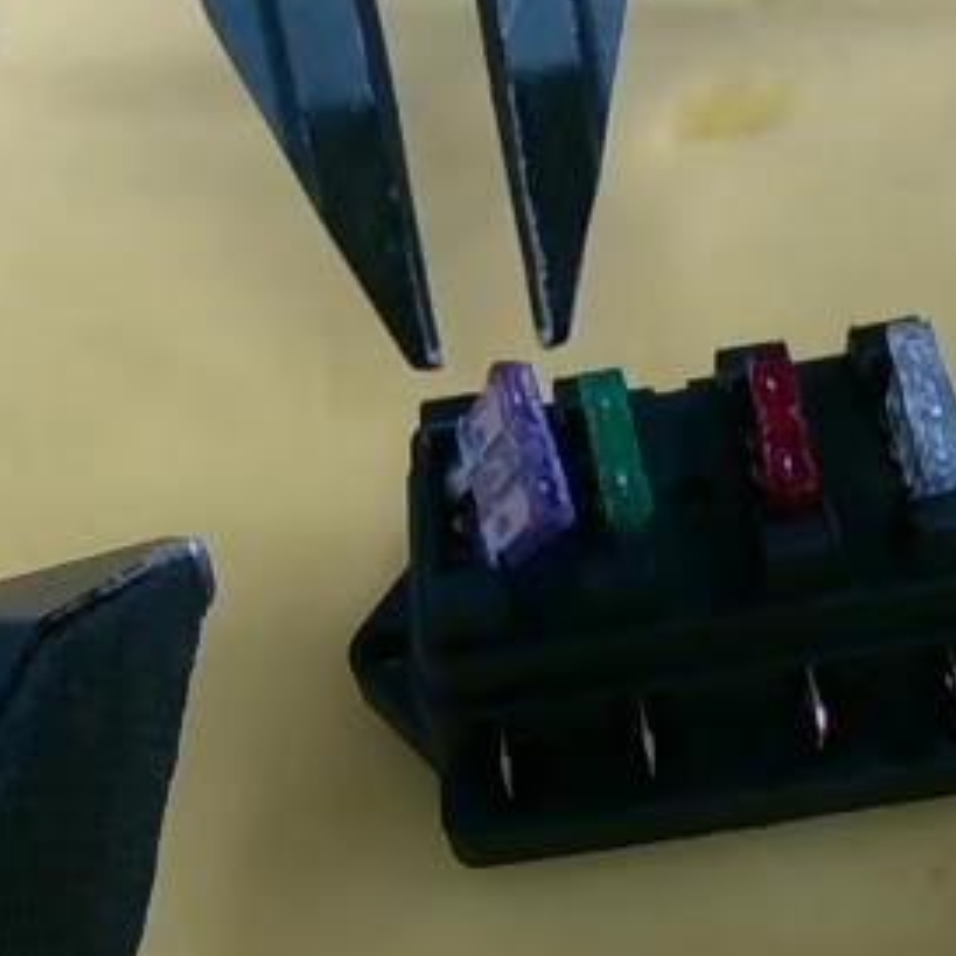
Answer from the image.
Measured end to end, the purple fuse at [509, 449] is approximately 0.7 in.
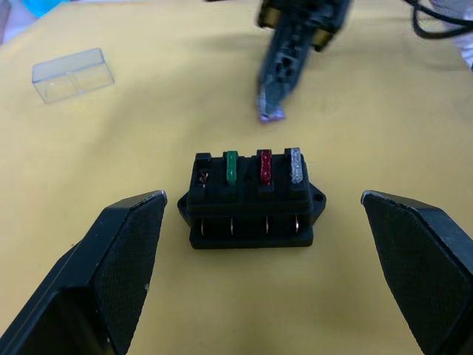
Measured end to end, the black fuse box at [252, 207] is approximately 3.2 in.
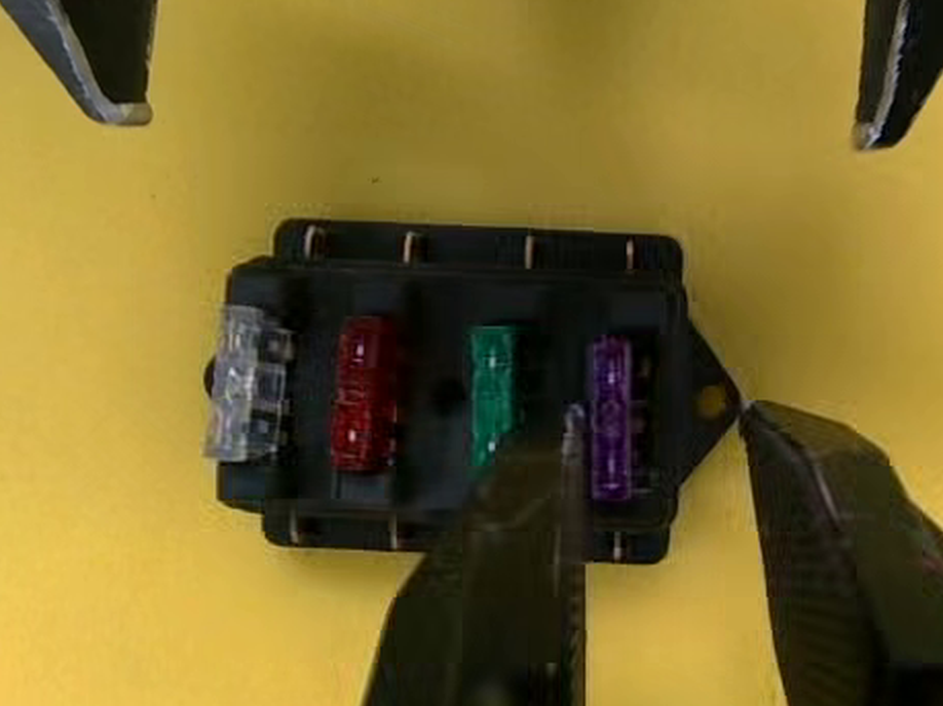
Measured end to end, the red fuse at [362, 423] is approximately 0.8 in.
